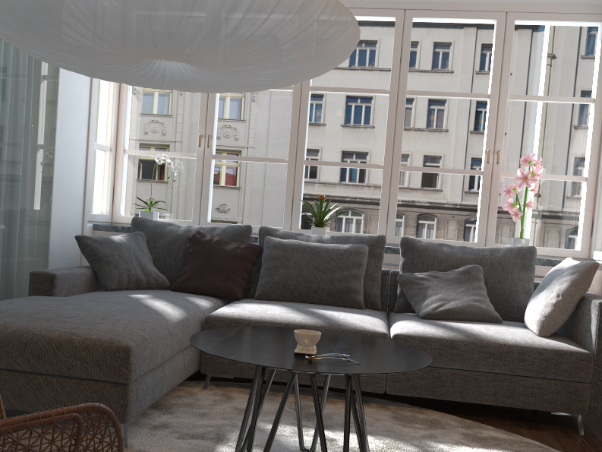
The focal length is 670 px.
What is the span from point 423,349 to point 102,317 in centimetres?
154

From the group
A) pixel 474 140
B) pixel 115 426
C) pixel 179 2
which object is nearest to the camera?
pixel 115 426

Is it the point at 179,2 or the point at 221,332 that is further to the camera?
the point at 221,332

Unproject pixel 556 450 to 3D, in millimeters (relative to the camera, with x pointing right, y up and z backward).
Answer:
(1122, -984, -2944)

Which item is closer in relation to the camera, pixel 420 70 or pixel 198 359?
pixel 198 359

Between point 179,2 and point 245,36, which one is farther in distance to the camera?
point 245,36

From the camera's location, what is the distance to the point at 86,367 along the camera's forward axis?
246 centimetres

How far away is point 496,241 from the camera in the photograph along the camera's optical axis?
55.5 m

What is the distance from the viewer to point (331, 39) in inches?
93.9

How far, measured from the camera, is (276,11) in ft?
6.98

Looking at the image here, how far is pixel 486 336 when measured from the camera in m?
3.34

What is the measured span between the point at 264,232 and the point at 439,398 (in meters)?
1.62

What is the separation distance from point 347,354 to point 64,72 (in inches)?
115

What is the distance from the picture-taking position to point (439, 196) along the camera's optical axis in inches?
2268

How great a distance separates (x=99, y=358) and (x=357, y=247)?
2052 mm

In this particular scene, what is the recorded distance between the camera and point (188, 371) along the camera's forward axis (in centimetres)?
326

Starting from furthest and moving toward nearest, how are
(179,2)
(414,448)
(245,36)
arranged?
(414,448) > (245,36) > (179,2)

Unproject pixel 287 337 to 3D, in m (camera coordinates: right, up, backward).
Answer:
(-0.05, -0.42, -2.49)

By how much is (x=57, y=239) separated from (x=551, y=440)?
121 inches

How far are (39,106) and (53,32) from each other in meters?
1.81

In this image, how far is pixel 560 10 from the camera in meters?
4.72

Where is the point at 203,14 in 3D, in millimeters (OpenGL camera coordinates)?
(-297, 642, -2076)

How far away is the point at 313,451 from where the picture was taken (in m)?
2.59
